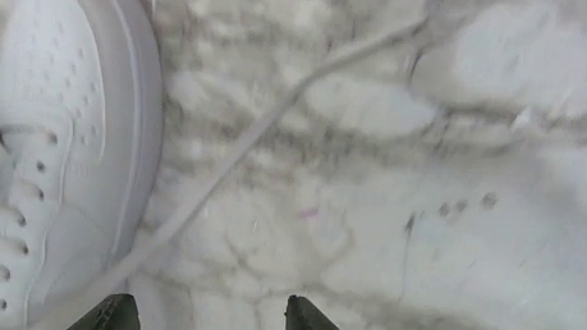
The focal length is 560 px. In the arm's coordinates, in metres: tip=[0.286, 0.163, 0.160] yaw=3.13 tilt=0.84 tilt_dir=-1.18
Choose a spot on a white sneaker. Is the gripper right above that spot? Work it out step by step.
White sneaker: pixel (73, 137)
Going straight down, the gripper lands at: (335, 242)
Offset right in the image ≈ -0.110 m
Offset up in the image ≈ 0.052 m
Image right, in the arm's axes = (cos(yaw), sin(yaw)) = (cos(3.13), sin(3.13)) = (-1.000, 0.012)
Image up, in the arm's axes = (-sin(yaw), cos(yaw)) = (-0.012, -1.000)
Move = offset right * image right + offset up * image up = -0.110 * (-1.000, 0.012) + 0.052 * (-0.012, -1.000) = (0.109, -0.053) m
Target = tip + move = (0.286, 0.163) + (0.109, -0.053) = (0.395, 0.110) m
Length of the move = sqrt(0.109^2 + (-0.053)^2) = 0.121 m
Lined up (within 0.02 m)? 0.121 >= 0.02, so no
